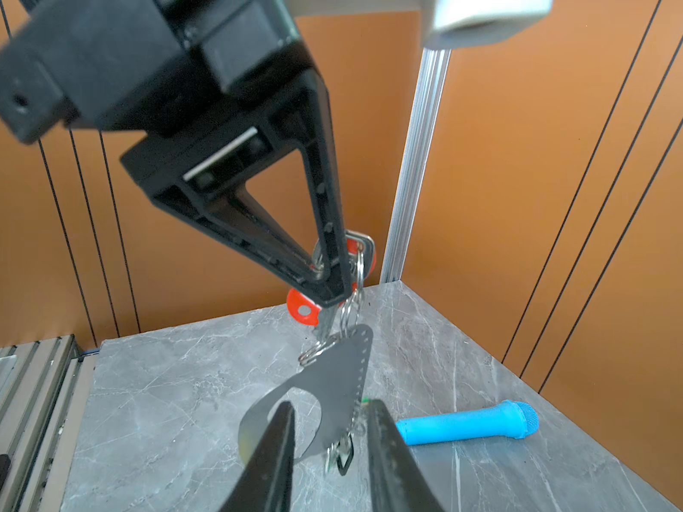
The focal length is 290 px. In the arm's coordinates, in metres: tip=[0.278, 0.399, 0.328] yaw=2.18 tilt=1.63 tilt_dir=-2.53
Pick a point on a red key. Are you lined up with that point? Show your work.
Red key: pixel (301, 307)
Spot straight below the gripper: below the image
Error right in the image ~ -0.013 m
Error up in the image ~ 0.046 m
Image right, in the arm's axes = (cos(yaw), sin(yaw)) = (cos(2.18), sin(2.18)) = (-0.572, 0.820)
Image up, in the arm's axes = (-sin(yaw), cos(yaw)) = (-0.820, -0.572)
Move = error right * image right + error up * image up = -0.013 * (-0.572, 0.820) + 0.046 * (-0.820, -0.572) = (-0.030, -0.037) m
Goal = tip + move = (0.278, 0.399) + (-0.030, -0.037) = (0.248, 0.362) m
Distance to move = sqrt((-0.030)**2 + (-0.037)**2) = 0.048 m
Lined up (within 0.02 m)? 0.048 >= 0.02, so no
